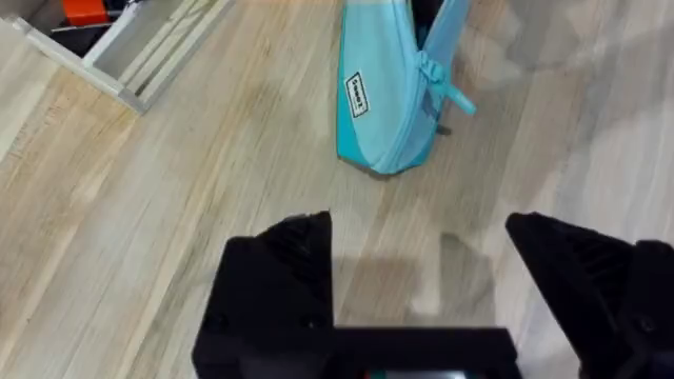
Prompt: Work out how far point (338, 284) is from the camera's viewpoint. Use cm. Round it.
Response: 31 cm.

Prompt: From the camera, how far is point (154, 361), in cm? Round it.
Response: 30 cm.

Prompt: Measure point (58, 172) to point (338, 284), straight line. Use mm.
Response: 259 mm.

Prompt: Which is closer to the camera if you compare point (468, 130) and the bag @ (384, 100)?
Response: The bag @ (384, 100).

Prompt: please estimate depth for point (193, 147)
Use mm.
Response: 335 mm.

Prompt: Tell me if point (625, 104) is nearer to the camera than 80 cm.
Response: Yes.

